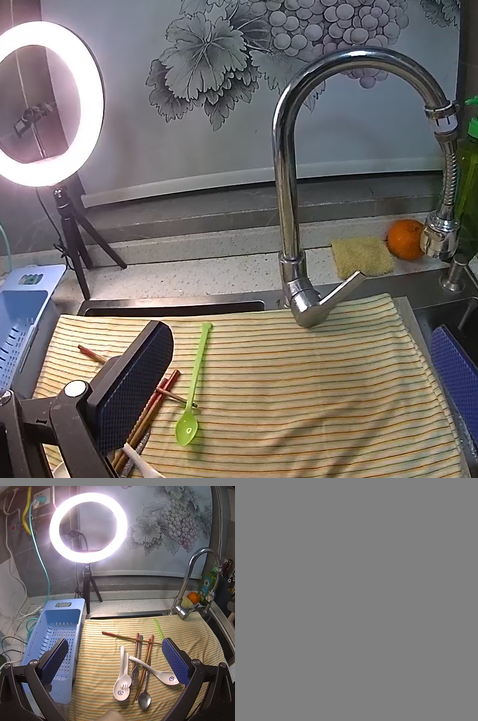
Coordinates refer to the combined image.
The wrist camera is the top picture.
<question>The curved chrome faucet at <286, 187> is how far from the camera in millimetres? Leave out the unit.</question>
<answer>316</answer>
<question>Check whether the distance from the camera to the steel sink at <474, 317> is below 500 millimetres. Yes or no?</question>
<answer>yes</answer>
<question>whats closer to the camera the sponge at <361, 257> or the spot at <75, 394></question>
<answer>spot at <75, 394></answer>
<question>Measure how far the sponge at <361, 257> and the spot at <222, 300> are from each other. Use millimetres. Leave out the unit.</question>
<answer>230</answer>
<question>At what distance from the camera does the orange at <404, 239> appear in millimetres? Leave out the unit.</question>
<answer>439</answer>
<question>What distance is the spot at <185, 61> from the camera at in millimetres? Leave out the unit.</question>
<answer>427</answer>
